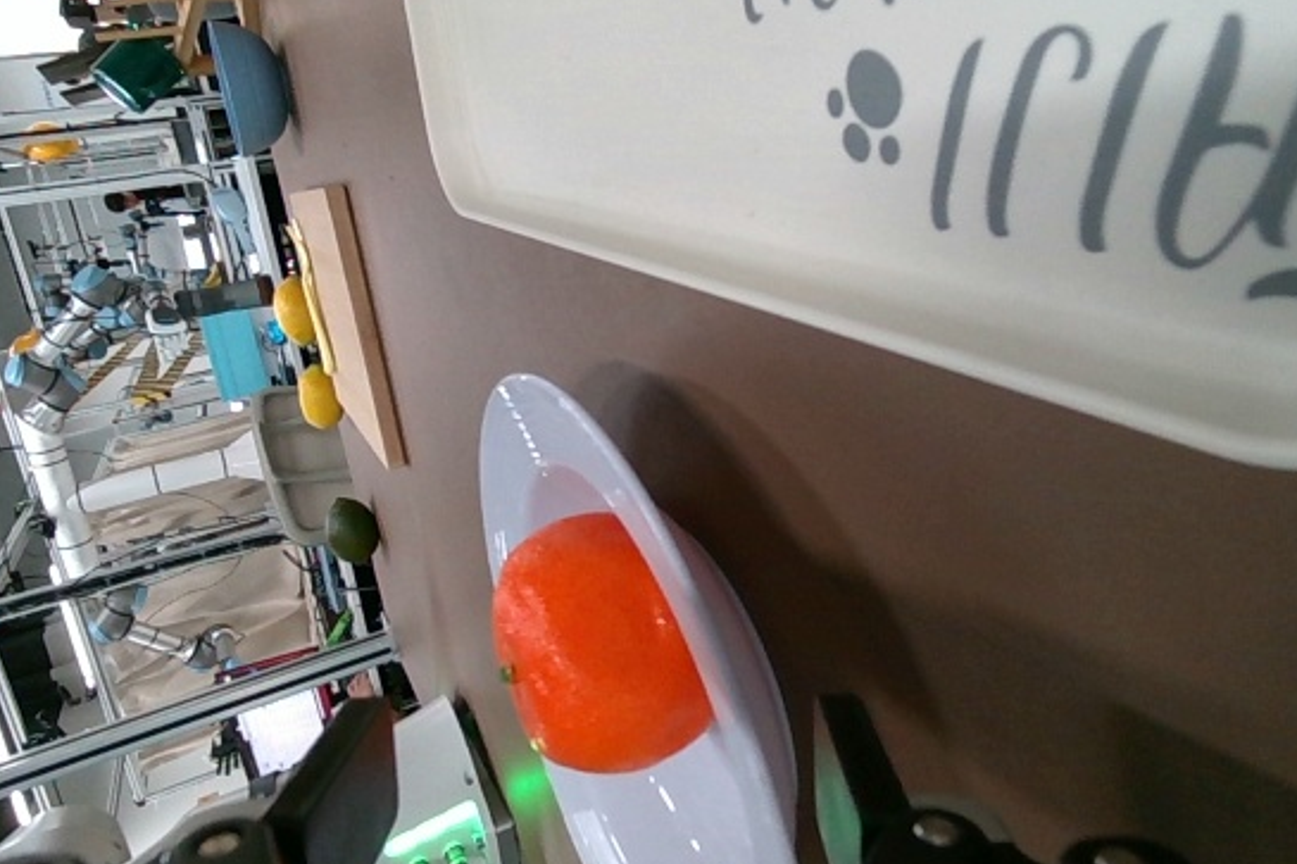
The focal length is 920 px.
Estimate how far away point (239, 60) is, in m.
0.885
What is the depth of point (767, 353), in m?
0.212
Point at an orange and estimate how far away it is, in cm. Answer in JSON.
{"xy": [598, 643], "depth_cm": 24.2}
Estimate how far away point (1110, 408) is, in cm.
11.5
